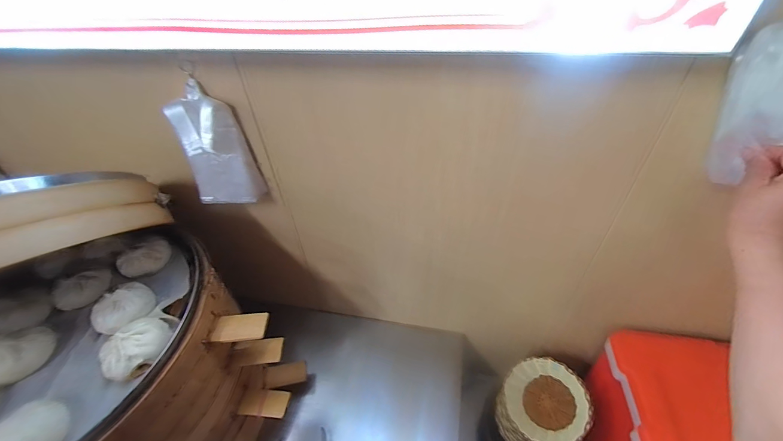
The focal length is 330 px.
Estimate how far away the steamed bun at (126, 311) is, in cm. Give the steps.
Edge pixels: (91, 324), (151, 289)
True size ≈ 11.3 cm
Apparent size = √((151 − 91)² + (324 − 289)²) = 69 px
Depth = focal length × true size / apparent size = 330 × 11.3 / 69 = 54.0 cm
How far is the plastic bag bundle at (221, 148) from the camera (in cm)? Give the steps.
Edge pixels: (188, 78), (243, 204)
True size ≈ 23.8 cm
Apparent size = √((243 − 188)² + (204 − 78)²) = 137 px
Depth = focal length × true size / apparent size = 330 × 23.8 / 137 = 57.3 cm
